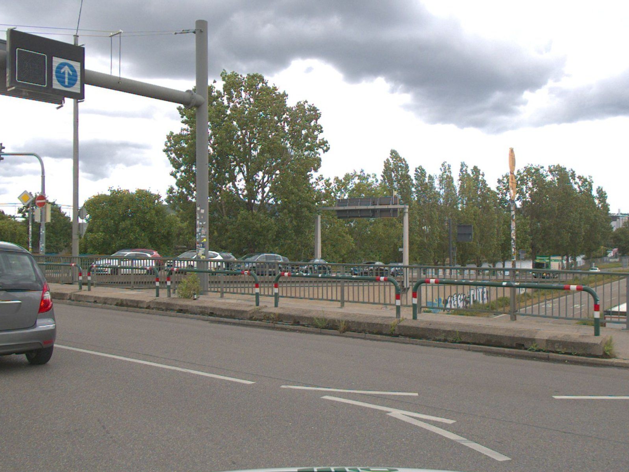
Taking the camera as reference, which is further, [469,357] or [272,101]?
[272,101]

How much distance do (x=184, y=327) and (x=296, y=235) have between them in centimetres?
5322

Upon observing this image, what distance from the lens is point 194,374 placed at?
784 centimetres

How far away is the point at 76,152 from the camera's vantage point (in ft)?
106

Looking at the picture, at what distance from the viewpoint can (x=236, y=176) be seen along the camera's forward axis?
67105 millimetres

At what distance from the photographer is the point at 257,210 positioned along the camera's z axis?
7022 cm

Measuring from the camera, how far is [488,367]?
838cm

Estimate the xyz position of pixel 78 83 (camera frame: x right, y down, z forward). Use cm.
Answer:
(-569, -351, 1530)

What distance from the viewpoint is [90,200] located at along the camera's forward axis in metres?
53.5

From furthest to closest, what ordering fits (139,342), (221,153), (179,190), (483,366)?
(179,190), (221,153), (139,342), (483,366)

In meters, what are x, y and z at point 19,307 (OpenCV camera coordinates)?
(-3.35, 0.78, 7.22)

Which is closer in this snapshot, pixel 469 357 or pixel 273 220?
pixel 469 357

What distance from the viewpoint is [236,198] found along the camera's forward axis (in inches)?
2383

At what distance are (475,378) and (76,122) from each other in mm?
29127

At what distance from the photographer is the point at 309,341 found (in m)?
10.9

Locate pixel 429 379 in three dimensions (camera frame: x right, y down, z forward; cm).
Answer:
(138, 165, 767)

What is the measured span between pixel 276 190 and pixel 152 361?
177 ft

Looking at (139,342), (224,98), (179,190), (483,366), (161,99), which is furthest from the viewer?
(179,190)

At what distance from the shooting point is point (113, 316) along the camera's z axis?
48.4 ft

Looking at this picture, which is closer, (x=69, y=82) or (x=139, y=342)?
(x=139, y=342)

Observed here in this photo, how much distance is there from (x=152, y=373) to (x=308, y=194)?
5719 cm

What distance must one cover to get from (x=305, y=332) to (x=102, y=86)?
28.4 ft

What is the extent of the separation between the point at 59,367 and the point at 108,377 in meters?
0.68
